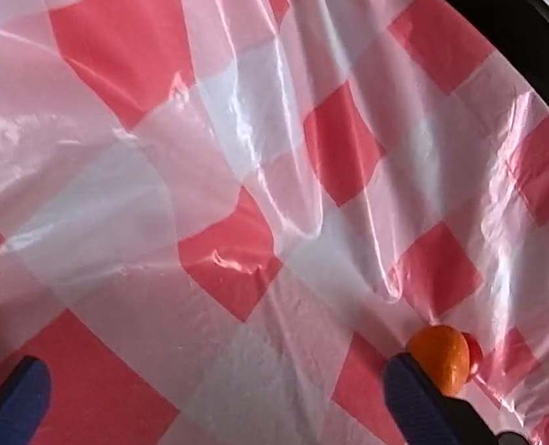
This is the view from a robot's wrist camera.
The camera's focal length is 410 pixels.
**what is distance of the surface at x=214, y=151 to the camera
Give it in inches.**
approximately 6.9 inches

**Work out how much farther the surface at x=395, y=299 lies from the camera than the surface at x=351, y=3 does. Give it in inches.**
approximately 1.8 inches

**Please report the distance between the lens and the surface at x=387, y=90. Give it in inches.**
approximately 9.2 inches

**If I drew a straight line from the surface at x=351, y=3 to the surface at x=437, y=124, how long would it be in inches?**
approximately 3.5 inches

**the depth at the surface at x=437, y=124 in inches?**
approximately 9.2 inches

**How far off is the surface at x=323, y=23 from whoever took this picture in inches?**
approximately 8.7 inches

